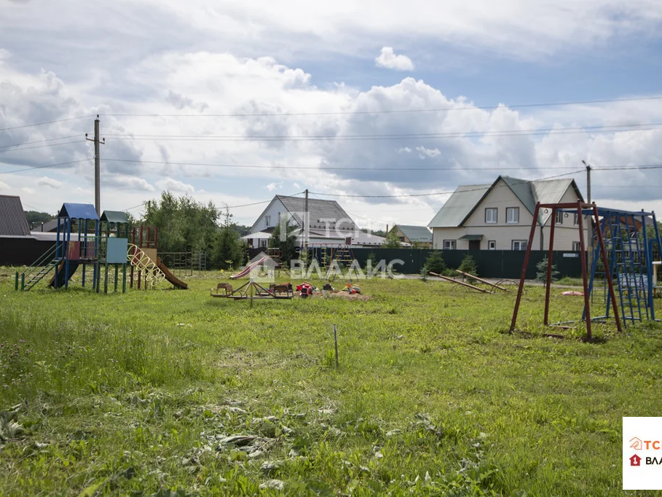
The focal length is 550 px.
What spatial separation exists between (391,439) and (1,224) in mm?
42350

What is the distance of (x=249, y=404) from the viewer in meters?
5.85

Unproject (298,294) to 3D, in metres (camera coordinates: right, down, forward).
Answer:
(-1.08, 1.50, 17.98)

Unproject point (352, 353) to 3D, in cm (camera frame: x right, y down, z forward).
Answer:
(34, 165, 863)

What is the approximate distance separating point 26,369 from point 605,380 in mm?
6951

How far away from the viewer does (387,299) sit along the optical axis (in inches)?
678

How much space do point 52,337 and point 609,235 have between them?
11.4 m

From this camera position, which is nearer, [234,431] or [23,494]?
[23,494]

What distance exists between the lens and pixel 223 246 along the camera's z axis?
124 feet

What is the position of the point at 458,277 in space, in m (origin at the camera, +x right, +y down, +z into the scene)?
(6.88, 1.56, 29.62)

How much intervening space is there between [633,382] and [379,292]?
13.2 meters

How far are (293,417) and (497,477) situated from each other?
2.08m

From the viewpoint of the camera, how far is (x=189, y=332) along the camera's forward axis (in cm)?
1034

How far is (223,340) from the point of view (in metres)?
9.63

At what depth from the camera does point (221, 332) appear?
1051 centimetres

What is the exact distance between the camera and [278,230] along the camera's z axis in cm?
3715

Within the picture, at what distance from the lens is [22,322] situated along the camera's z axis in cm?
942

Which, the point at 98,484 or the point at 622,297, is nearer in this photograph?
the point at 98,484

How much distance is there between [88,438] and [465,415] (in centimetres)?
355

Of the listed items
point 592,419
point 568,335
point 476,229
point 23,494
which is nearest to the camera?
point 23,494

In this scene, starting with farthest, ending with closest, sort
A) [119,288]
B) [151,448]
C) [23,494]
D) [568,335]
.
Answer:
[119,288] → [568,335] → [151,448] → [23,494]

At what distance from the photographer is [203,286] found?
74.8 feet
